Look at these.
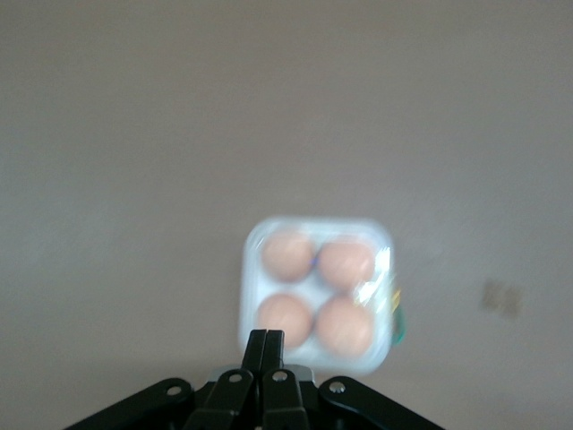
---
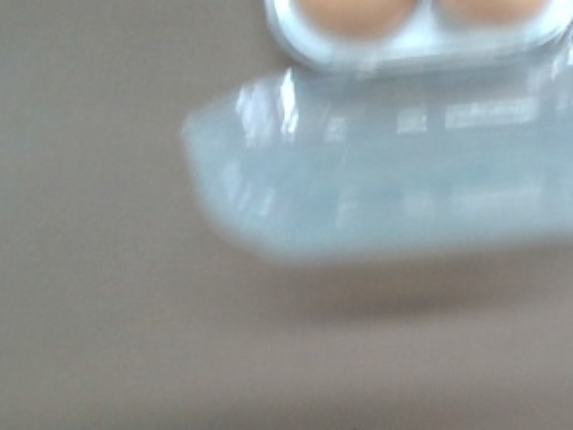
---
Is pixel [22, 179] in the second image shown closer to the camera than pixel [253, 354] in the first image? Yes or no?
no
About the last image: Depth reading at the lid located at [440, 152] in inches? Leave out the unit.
9.0
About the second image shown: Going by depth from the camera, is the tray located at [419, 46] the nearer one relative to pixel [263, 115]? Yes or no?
yes
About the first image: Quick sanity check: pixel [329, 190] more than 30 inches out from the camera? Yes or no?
no
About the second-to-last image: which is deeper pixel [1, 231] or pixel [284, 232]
pixel [1, 231]
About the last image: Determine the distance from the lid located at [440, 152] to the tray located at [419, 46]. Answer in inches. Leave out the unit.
1.3
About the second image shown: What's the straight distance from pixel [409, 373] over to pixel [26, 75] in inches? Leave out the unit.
6.7
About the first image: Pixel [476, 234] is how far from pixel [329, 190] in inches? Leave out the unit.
4.8
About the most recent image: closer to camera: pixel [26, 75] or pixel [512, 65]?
pixel [512, 65]
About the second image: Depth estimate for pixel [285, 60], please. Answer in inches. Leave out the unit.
10.4
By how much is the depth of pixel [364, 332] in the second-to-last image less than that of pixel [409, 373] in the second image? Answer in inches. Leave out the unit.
1.3
